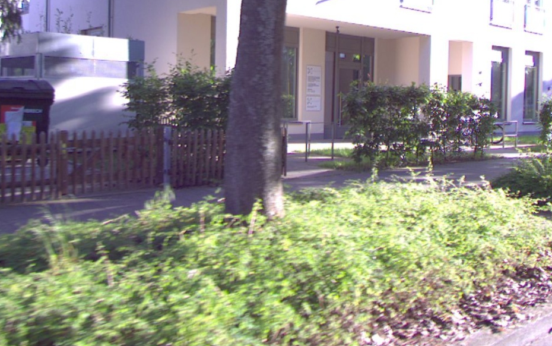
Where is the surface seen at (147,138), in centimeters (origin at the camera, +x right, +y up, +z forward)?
(-179, 45, 810)

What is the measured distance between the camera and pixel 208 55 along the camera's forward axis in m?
16.6

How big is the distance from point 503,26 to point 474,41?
6.98ft

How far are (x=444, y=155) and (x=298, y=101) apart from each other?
6282 millimetres

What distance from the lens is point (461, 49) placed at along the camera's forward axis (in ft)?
74.9

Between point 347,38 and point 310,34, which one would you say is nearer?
point 310,34

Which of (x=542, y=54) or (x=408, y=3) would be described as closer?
(x=408, y=3)

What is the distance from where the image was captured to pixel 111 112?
1298cm

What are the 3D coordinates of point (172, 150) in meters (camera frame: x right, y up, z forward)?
(-1.52, 0.32, 8.57)

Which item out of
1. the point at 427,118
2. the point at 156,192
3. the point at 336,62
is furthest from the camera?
the point at 336,62

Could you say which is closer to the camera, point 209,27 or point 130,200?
point 130,200

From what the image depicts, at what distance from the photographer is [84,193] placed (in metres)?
7.63

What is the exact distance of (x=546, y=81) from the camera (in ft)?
85.7

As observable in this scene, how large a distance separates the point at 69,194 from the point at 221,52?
25.1ft

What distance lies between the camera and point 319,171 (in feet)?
35.2

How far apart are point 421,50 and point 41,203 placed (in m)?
16.2

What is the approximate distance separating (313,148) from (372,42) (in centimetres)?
809

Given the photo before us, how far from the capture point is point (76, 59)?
12277mm

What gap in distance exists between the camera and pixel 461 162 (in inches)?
523

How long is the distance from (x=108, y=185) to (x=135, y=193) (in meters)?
0.39

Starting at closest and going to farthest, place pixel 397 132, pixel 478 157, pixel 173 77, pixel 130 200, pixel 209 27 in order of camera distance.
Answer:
pixel 130 200
pixel 173 77
pixel 397 132
pixel 478 157
pixel 209 27

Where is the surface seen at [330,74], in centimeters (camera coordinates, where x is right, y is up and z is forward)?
(217, 383, 2359)

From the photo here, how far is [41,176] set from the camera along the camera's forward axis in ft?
23.3
